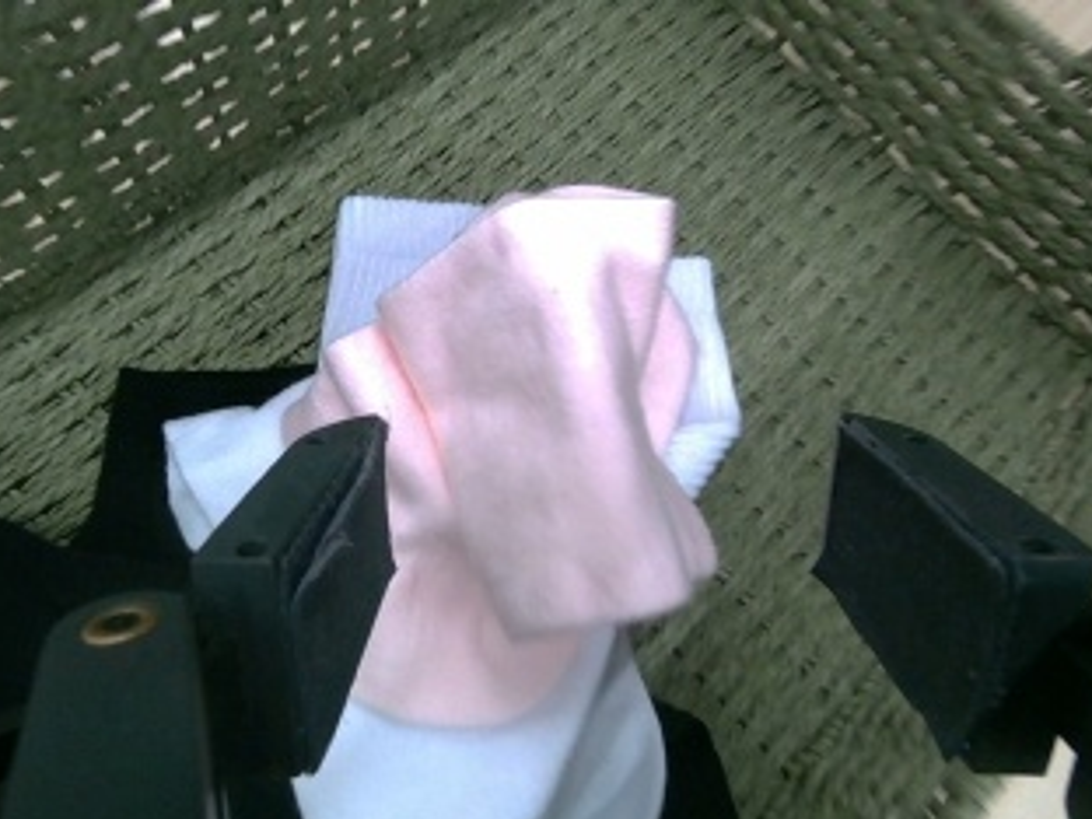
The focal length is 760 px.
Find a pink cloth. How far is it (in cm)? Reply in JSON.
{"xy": [523, 358], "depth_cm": 14.4}
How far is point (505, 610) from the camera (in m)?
0.143
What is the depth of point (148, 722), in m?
0.056
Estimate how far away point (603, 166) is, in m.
0.262
